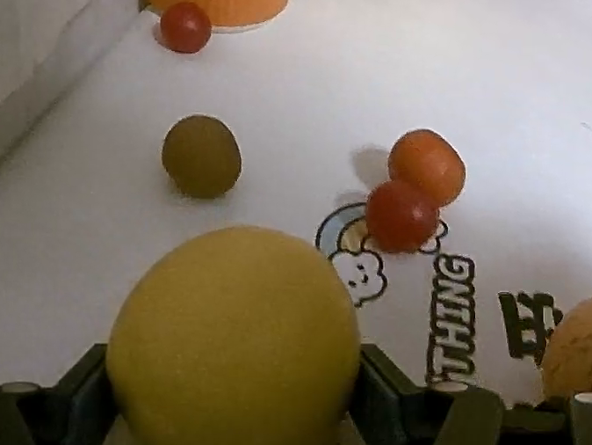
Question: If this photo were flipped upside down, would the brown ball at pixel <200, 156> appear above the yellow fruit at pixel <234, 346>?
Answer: no

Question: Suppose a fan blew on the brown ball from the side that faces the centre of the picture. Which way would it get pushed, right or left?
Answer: left

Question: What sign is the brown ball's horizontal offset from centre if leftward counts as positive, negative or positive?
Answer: positive

